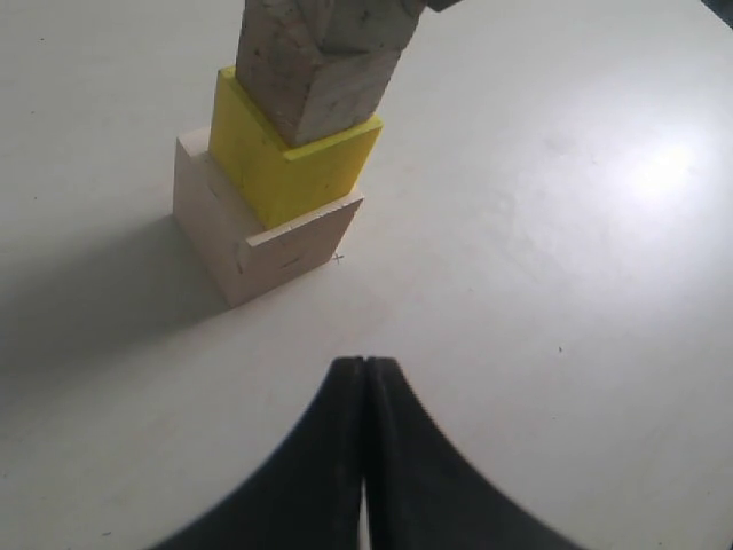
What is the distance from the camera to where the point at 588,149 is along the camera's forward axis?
1.811 feet

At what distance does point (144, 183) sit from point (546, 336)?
0.309 meters

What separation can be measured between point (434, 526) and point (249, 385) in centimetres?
29.3

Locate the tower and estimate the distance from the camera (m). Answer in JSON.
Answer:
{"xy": [258, 246], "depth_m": 0.299}

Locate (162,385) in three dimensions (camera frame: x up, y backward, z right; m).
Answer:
(-0.078, -0.326, -0.116)

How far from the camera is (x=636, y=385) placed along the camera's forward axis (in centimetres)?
42.6

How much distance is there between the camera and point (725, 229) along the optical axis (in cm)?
55.4

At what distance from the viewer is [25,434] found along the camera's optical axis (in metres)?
0.294

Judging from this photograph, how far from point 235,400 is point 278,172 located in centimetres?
14.8

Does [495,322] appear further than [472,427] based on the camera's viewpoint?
Yes

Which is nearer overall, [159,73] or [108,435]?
[108,435]

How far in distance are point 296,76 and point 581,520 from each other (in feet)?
1.049

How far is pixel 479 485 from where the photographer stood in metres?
0.073

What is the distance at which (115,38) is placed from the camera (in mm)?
447

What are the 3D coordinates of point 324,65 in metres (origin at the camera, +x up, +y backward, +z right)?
(0.071, -0.219, -0.015)

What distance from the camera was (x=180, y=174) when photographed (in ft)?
1.099

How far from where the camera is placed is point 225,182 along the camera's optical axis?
30.5cm

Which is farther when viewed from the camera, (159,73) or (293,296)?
(159,73)
